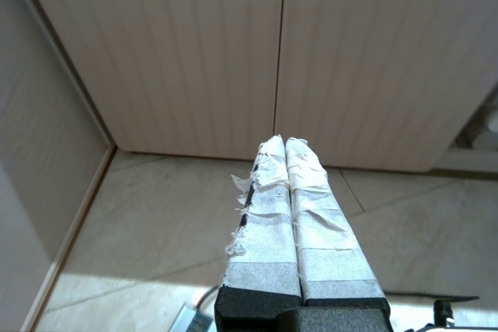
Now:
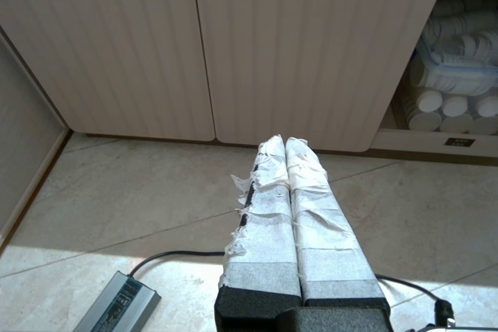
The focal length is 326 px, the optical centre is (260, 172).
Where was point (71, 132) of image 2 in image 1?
[115, 149]
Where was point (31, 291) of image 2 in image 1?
[91, 324]
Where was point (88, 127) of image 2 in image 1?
[137, 144]
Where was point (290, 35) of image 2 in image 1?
[375, 56]
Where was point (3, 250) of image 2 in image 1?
[58, 278]
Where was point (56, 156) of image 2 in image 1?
[103, 175]
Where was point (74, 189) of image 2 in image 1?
[124, 211]
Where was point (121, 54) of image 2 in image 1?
[187, 74]
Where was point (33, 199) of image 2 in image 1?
[83, 222]
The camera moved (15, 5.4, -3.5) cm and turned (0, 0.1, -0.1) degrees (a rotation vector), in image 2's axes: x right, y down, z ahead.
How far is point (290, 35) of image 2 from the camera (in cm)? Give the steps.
In image 1: (375, 56)
Lens distortion: small
With the camera's turn undone = (375, 56) rotated by (0, -0.1, 0.1) degrees = (375, 56)
Disparity in x = 375 - 290 = 85 px
Pixels from centre = 375 - 260 = 115 px
Depth = (focal length * move right - pixels from centre * move ahead) / disparity = (326 * 15 - 115 * (-3.5)) / 85 = (4890 - (-402.5)) / 85 = 5292.5 / 85 = 62.3 cm
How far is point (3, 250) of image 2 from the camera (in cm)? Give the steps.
In image 1: (58, 278)
Lens distortion: small
With the camera's turn undone = (58, 278) rotated by (0, -0.1, 0.1) degrees = (57, 278)
Disparity in x = 57 - 3 = 54 px
Pixels from centre = 57 - 260 = -203 px
Depth = (focal length * move right - pixels from centre * move ahead) / disparity = (326 * 15 - (-203) * (-3.5)) / 54 = (4890 - 710.5) / 54 = 4179.5 / 54 = 77.4 cm
